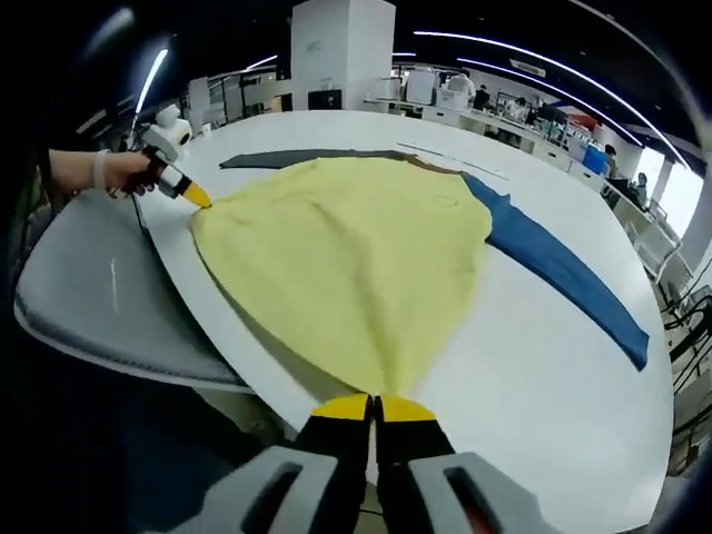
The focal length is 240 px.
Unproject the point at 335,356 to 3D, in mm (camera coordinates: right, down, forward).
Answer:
(-23, 48, 151)

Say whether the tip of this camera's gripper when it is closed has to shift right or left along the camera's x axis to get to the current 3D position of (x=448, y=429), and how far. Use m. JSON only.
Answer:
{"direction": "right", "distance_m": 0.037}

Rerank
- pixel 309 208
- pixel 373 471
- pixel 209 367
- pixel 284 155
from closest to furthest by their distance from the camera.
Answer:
pixel 373 471 → pixel 209 367 → pixel 309 208 → pixel 284 155

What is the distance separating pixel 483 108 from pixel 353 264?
577.3 cm

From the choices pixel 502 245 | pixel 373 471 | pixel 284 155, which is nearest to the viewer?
pixel 373 471

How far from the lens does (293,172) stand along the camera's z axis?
0.339 meters

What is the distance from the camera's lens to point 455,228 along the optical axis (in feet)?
0.828

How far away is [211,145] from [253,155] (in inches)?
19.37

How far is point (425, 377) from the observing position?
5.58 inches

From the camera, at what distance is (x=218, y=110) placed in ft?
10.916

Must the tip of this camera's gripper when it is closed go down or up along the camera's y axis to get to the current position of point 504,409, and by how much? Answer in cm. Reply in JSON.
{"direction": "down", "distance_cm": 3.0}

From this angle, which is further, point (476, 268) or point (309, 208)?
point (309, 208)

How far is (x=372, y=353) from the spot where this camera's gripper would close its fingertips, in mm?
29

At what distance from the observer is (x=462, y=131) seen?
80.4 centimetres

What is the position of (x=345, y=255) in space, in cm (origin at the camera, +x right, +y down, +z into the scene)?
(-2.3, -2.7, 21.7)

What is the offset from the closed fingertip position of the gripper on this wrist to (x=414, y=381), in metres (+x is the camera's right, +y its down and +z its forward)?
(0.017, 0.006, 0.011)

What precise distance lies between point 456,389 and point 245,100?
6.756 m

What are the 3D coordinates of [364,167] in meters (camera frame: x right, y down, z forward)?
(-0.009, -0.198, 0.361)

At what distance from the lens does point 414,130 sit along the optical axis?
2.249ft

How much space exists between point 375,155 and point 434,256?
1.060 ft

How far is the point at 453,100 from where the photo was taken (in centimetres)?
167.7

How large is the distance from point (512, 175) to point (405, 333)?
0.532 meters

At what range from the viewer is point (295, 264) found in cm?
21.0

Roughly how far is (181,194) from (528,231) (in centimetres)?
49.6

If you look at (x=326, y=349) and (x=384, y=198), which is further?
(x=384, y=198)

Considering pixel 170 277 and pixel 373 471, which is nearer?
pixel 373 471

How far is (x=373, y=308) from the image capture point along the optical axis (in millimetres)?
177
